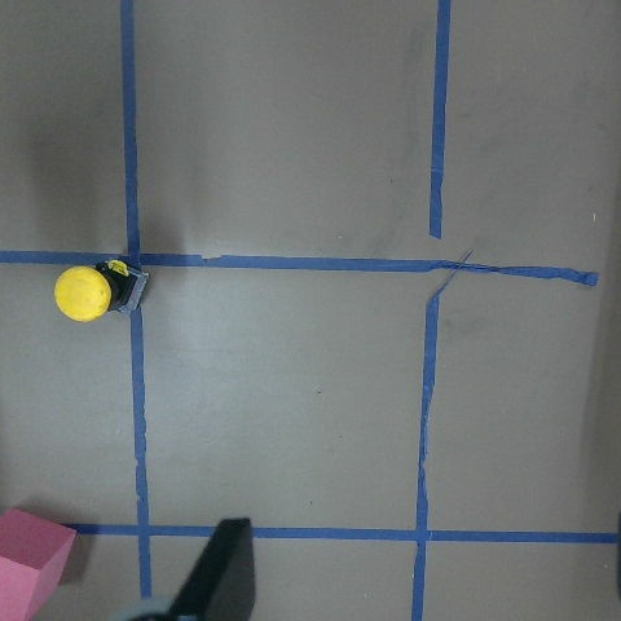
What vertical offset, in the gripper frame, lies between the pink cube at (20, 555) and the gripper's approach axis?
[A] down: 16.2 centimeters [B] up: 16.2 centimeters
[A]

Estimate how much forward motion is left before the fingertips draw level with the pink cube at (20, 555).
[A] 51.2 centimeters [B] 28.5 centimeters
[B]

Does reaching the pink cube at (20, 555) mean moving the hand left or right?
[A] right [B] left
[B]

